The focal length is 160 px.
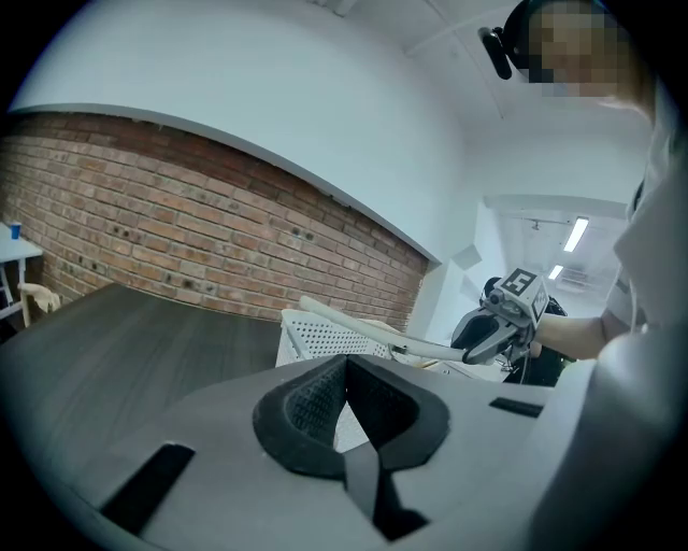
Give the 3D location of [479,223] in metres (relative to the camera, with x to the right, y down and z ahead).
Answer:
(1.120, -0.427, 1.096)

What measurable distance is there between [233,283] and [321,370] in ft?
2.317

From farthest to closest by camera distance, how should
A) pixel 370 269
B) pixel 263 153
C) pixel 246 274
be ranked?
pixel 370 269
pixel 246 274
pixel 263 153

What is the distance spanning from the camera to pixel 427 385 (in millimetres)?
61

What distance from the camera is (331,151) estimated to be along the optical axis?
1.974 feet

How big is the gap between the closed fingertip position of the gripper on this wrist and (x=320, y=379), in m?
0.040

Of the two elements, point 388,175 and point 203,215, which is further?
point 388,175

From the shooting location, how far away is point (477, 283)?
1.778 meters

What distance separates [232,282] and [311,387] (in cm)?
71.6

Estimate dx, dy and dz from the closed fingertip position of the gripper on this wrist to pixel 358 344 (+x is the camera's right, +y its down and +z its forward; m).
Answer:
(0.033, 0.177, 0.393)

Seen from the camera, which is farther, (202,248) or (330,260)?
(330,260)

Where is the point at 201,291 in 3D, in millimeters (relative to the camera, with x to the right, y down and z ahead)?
(-599, 70, 542)

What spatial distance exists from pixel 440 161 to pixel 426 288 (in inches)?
41.45

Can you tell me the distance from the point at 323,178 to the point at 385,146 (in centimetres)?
44.9

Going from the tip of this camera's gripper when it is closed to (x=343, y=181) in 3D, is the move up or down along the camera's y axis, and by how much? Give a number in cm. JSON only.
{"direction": "up", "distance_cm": 46.7}

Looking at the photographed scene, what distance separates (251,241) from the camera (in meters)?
0.625

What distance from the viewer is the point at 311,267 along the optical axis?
2.611 feet

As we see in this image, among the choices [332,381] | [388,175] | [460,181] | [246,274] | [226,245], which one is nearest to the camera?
[332,381]

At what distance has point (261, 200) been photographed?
0.613 meters

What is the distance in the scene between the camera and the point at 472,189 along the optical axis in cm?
114.4

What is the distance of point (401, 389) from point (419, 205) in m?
1.129

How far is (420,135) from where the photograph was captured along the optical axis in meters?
0.870

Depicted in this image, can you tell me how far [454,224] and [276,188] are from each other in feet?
4.531

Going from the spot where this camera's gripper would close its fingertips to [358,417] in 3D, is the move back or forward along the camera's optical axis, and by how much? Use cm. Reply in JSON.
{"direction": "back", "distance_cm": 2.4}

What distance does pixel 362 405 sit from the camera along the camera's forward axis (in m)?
0.084

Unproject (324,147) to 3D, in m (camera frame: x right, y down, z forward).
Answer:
(-0.092, -0.536, 0.582)

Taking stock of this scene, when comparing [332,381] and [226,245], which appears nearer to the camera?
[332,381]
